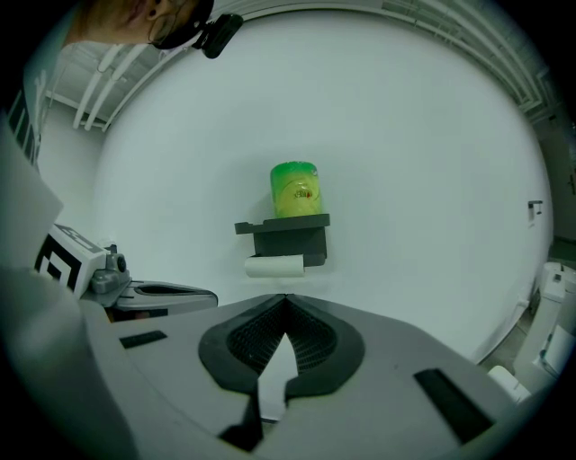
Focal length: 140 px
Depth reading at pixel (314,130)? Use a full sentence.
The photo places pixel (314,130) at a depth of 28.8 cm.
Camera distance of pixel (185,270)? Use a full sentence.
Measured from the camera, pixel (185,270) is 37.2 cm away.
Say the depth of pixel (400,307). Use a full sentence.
The distance between the camera and pixel (400,307) comes out to 26.5 cm.
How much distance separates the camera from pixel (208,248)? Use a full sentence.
In camera coordinates, pixel (208,248) has a depth of 35.2 cm.
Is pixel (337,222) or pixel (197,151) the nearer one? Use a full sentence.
Comparing pixel (337,222) and pixel (197,151), the smaller distance from the camera belongs to pixel (337,222).
